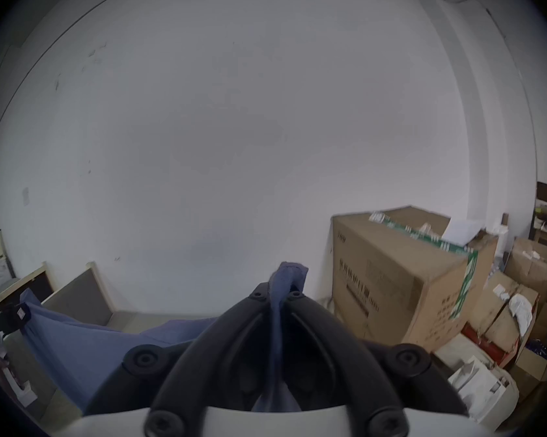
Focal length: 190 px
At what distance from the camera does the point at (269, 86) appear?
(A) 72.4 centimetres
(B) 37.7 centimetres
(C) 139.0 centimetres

A

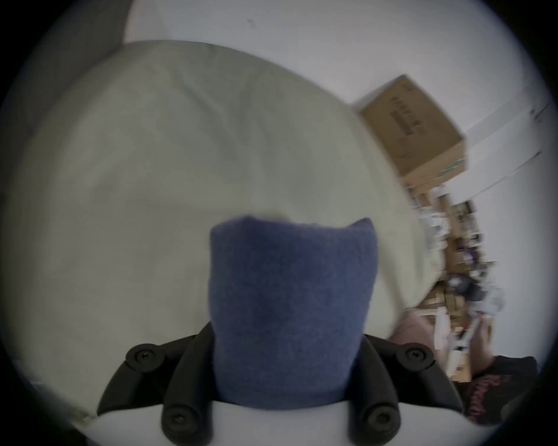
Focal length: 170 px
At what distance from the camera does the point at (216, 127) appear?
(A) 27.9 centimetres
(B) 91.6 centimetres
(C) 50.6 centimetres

A

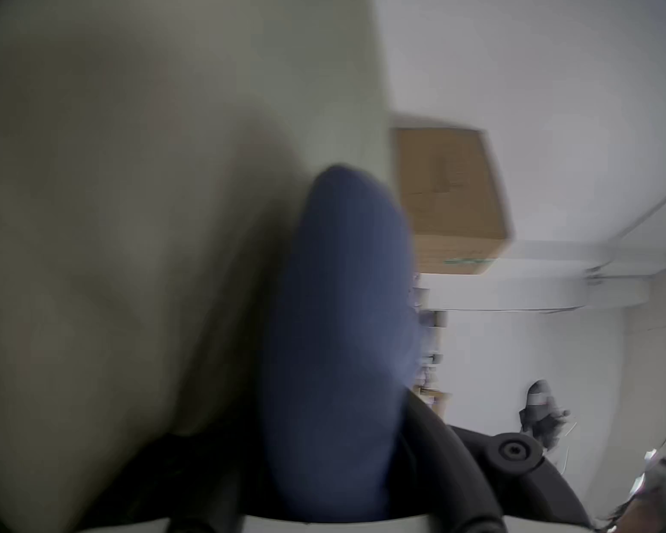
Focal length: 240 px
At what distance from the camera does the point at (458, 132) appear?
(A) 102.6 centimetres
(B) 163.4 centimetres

A

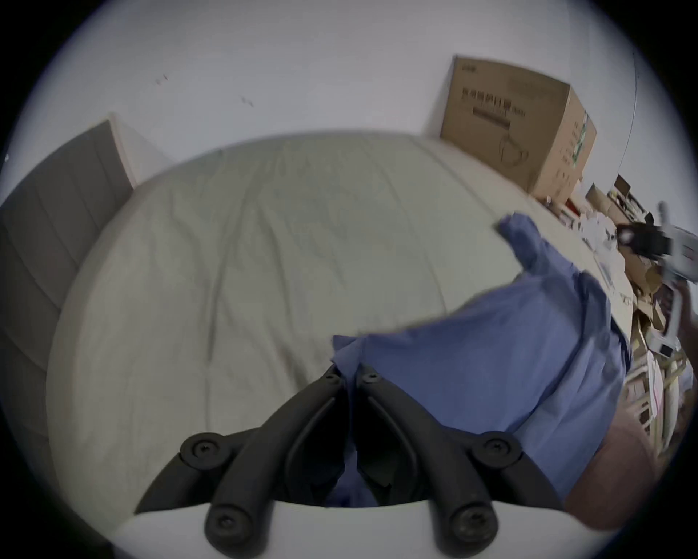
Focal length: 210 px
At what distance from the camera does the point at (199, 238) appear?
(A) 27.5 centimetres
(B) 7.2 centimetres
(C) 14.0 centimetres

A

